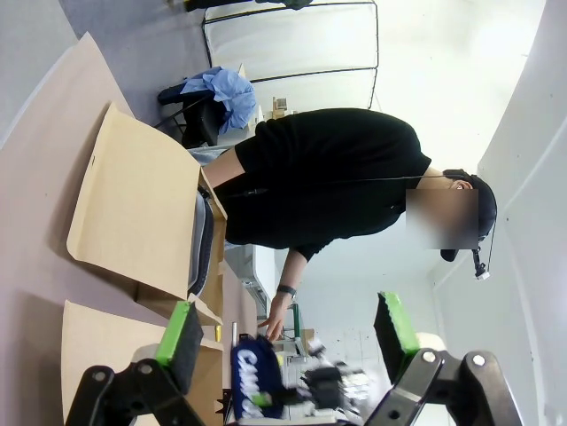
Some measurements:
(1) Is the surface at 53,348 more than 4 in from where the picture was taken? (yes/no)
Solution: yes
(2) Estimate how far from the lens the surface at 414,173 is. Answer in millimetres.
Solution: 835 mm
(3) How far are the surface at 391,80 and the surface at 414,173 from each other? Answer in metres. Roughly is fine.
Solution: 2.27 m
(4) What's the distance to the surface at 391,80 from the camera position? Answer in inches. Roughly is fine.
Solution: 106 in
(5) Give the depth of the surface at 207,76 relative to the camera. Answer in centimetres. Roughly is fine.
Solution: 198 cm
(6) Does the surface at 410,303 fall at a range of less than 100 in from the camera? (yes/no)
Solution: no
